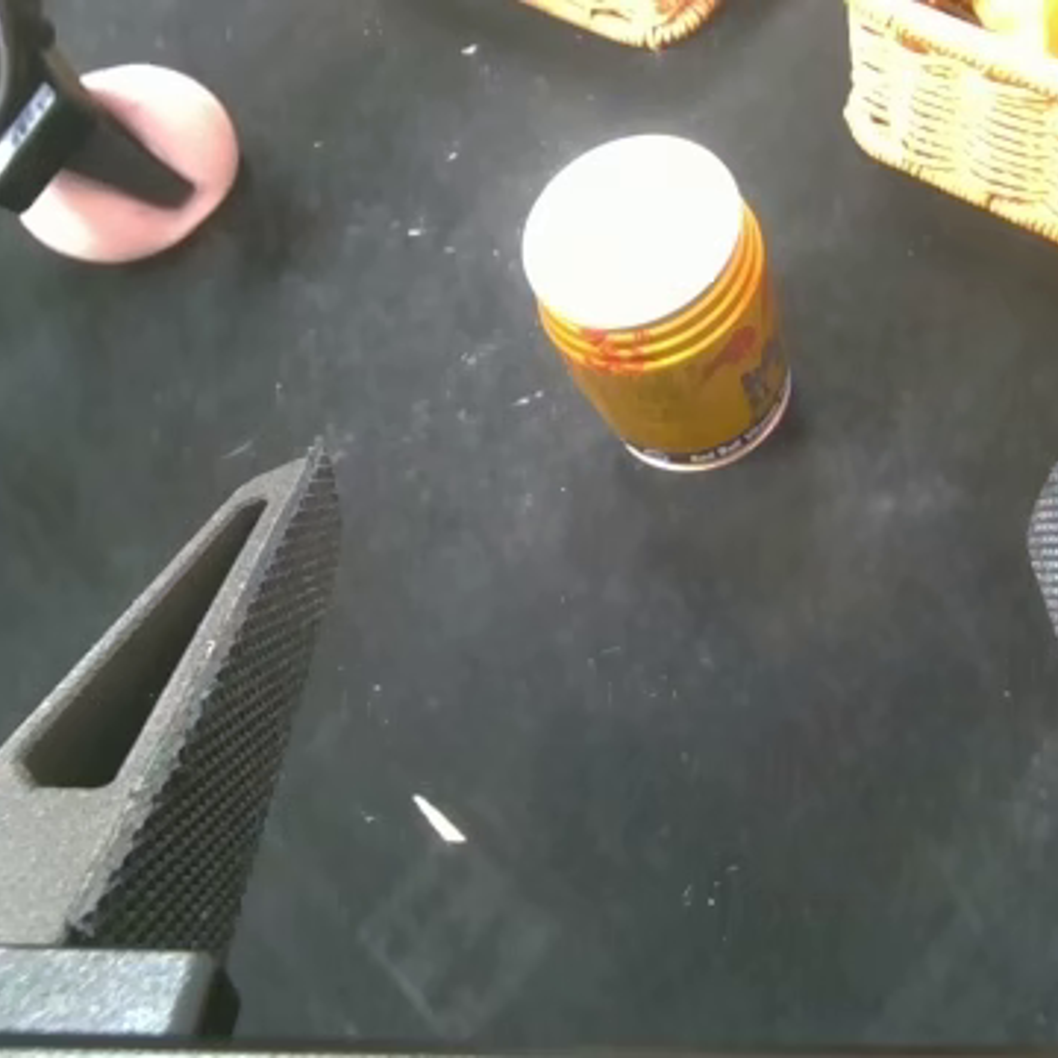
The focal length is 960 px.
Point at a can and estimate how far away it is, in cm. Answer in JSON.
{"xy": [642, 236], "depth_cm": 25.0}
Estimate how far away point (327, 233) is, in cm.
40.8
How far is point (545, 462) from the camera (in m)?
0.341
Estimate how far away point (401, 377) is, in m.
0.372
